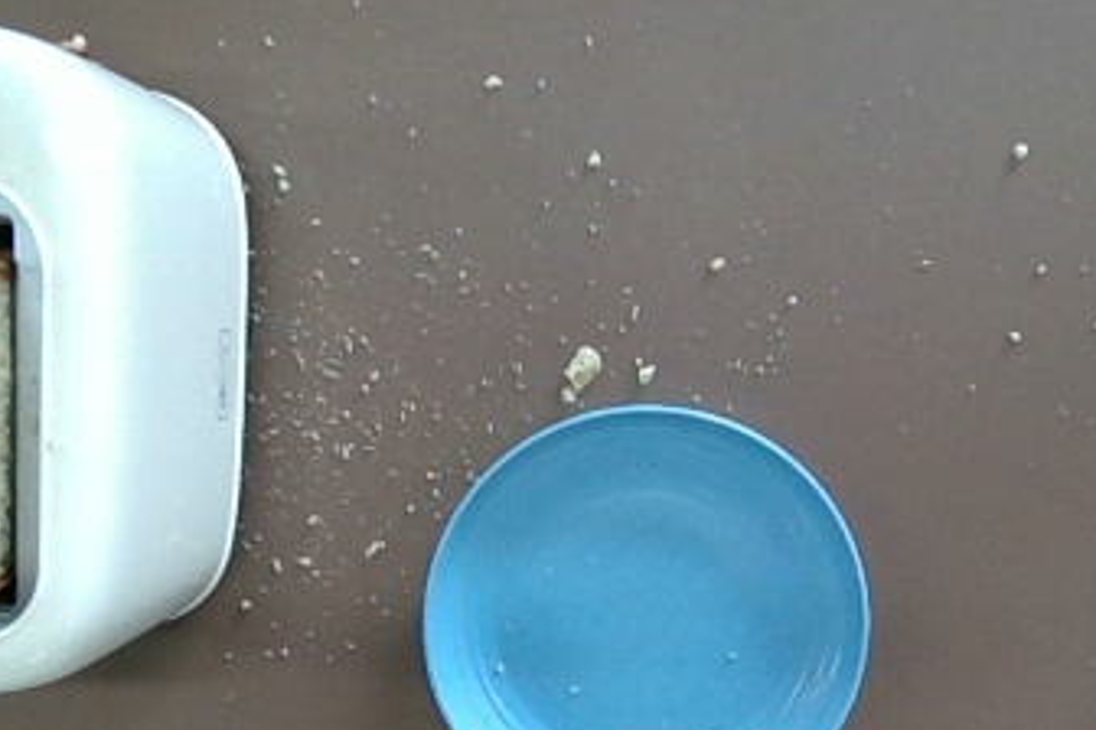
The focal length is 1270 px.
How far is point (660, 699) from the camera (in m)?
0.587
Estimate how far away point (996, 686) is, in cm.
59.0
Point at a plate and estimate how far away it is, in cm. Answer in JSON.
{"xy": [644, 598], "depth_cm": 57.9}
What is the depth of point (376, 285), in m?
0.558
